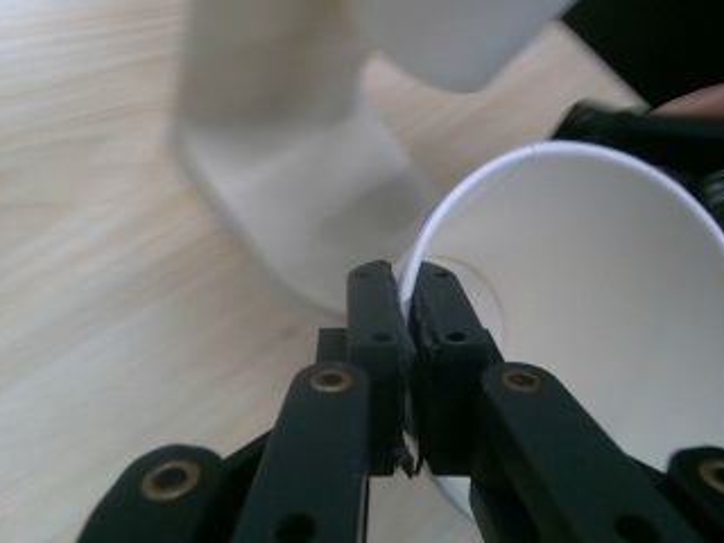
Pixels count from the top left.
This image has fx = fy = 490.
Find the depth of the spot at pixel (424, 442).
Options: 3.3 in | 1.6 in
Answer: 3.3 in
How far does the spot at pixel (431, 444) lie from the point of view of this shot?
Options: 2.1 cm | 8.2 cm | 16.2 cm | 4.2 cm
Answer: 8.2 cm
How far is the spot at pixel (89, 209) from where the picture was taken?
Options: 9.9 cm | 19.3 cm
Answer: 19.3 cm
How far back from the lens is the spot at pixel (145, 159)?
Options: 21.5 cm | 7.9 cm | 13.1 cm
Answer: 21.5 cm
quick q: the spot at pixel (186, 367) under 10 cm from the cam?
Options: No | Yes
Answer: No
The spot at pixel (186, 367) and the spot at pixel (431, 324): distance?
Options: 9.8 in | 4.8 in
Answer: 4.8 in
